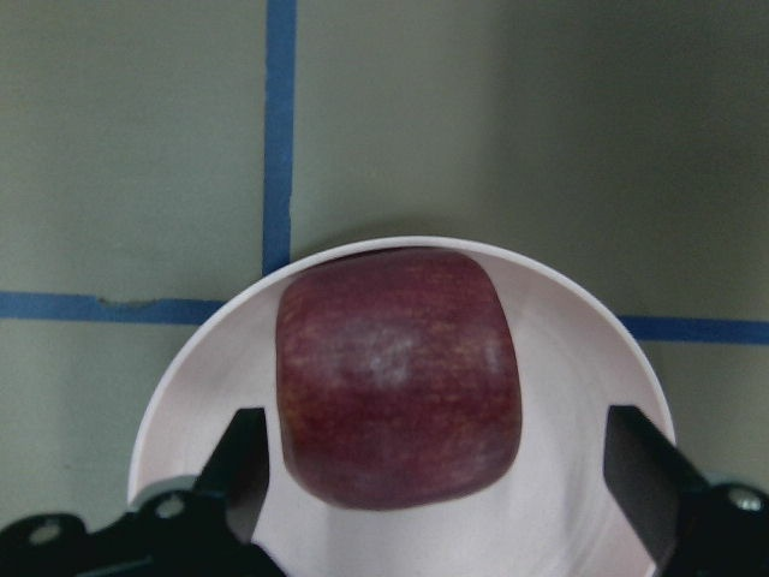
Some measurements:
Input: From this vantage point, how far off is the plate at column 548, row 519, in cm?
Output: 23.5 centimeters
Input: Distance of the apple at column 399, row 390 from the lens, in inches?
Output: 5.3 inches
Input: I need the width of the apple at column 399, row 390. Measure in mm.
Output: 61 millimeters
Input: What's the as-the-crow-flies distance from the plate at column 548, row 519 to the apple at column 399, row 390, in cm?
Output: 14.0 centimeters
